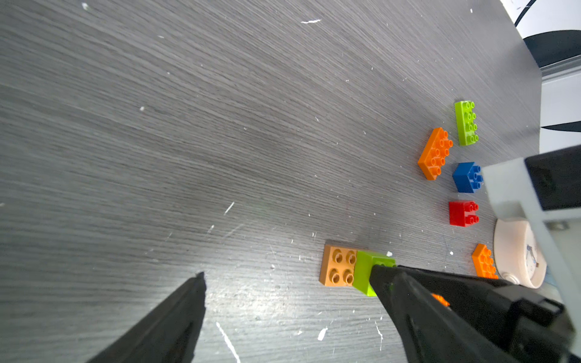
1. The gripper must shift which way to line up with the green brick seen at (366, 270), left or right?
right
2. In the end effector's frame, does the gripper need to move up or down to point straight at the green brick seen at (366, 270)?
down
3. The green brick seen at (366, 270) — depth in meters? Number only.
0.176
